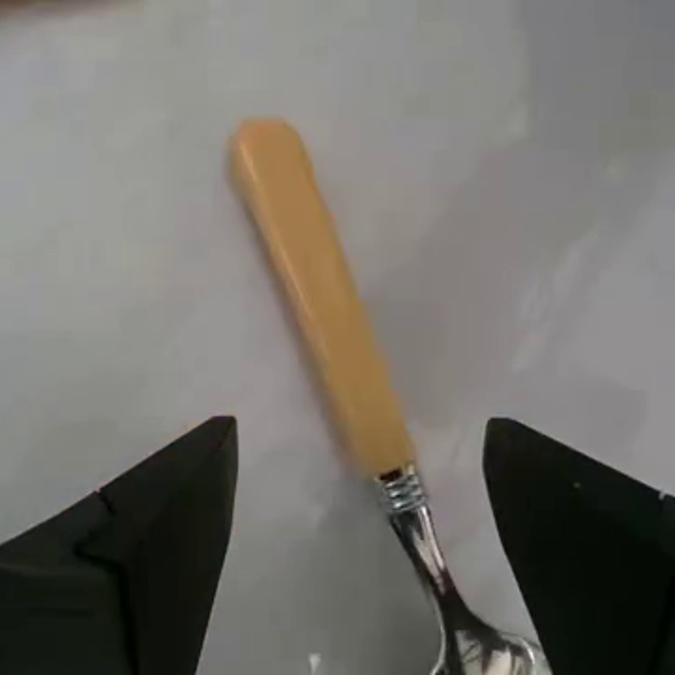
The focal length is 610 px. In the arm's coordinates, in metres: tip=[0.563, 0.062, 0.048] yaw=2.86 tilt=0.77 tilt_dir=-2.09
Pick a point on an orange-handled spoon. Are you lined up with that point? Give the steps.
Orange-handled spoon: at (317, 310)
Going straight down, the gripper lands at: (313, 475)
Error right in the picture ≈ -0.003 m
Error up in the picture ≈ 0.033 m
Picture right, in the arm's axes = (cos(yaw), sin(yaw)) = (cos(2.86), sin(2.86)) = (-0.961, 0.278)
Picture up, in the arm's axes = (-sin(yaw), cos(yaw)) = (-0.278, -0.961)
Move = error right × picture right + error up × picture up = -0.003 × (-0.961, 0.278) + 0.033 × (-0.278, -0.961) = (-0.006, -0.033) m
Goal = tip + move = (0.563, 0.062) + (-0.006, -0.033) = (0.557, 0.029) m
Length of the move = √((-0.006)² + (-0.033)²) = 0.034 m
Lined up (within 0.02 m)? 0.034 ≥ 0.02, so no
